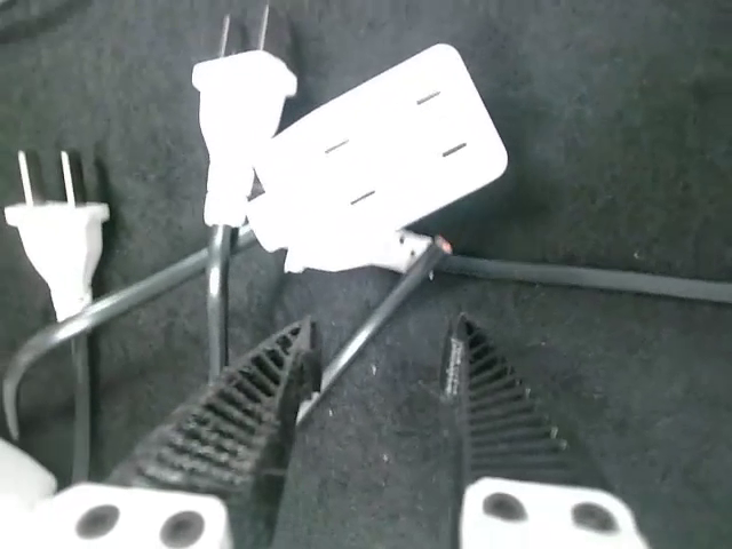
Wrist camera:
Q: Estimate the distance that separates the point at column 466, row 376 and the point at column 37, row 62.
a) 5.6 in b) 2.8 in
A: a
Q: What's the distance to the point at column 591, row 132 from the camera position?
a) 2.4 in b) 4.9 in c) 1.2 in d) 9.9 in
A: b
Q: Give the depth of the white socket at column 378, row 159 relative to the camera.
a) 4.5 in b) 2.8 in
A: a
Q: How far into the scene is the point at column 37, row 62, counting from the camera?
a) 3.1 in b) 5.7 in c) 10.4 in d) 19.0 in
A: b
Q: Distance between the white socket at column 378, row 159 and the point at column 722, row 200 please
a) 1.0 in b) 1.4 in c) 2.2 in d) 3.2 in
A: d
